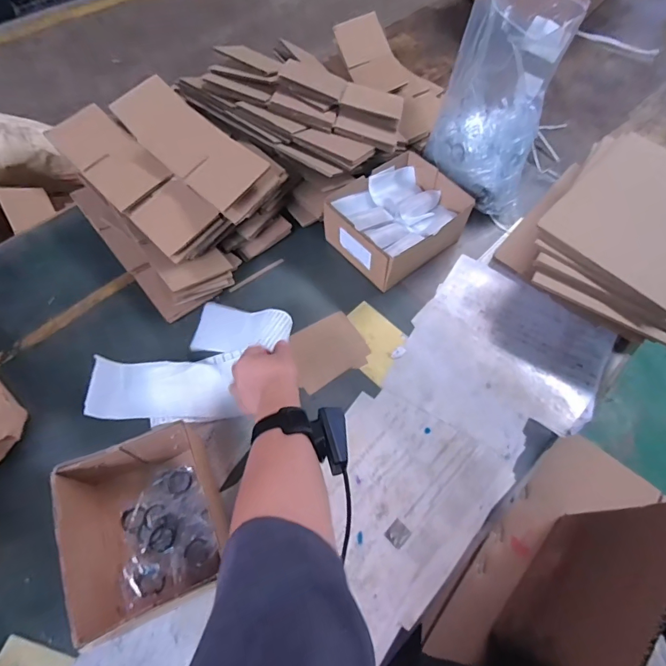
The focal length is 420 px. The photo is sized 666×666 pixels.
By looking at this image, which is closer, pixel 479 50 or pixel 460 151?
pixel 479 50

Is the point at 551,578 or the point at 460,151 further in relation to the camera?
the point at 460,151

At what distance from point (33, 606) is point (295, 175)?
2.137ft

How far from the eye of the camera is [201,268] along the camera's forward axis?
65.9cm

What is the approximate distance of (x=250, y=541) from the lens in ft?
0.971

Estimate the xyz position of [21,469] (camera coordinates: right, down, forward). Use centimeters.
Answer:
(-39.5, 17.7, 58.5)

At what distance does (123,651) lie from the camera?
490 millimetres

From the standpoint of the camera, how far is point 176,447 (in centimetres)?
57.3

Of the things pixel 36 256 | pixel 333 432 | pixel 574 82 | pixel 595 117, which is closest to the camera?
pixel 333 432

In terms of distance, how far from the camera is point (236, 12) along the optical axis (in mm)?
2252

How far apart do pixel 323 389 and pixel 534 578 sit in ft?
1.422

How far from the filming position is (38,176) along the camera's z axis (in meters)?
1.080

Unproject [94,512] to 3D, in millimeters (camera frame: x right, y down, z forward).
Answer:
(-287, 222, 547)

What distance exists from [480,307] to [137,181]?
56.6cm

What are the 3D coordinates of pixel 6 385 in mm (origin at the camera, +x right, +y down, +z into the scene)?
(-445, 74, 632)

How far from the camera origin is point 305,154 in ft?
2.147

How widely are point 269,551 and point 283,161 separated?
55.5cm

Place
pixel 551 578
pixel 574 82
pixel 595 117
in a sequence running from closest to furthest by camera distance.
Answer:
pixel 551 578
pixel 595 117
pixel 574 82

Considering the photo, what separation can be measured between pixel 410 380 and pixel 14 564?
546 mm

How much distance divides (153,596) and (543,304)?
67.9 centimetres

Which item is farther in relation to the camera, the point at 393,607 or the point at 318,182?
the point at 318,182

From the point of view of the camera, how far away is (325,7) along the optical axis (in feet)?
6.788

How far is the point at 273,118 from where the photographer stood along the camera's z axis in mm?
678
